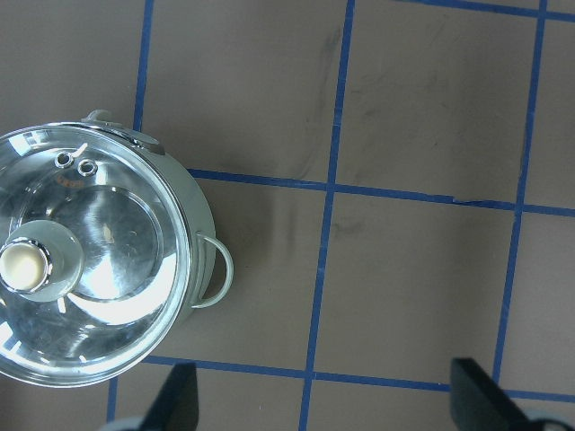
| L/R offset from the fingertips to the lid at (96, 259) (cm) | 21.1 left |
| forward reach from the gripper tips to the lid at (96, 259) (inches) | 10.6 |
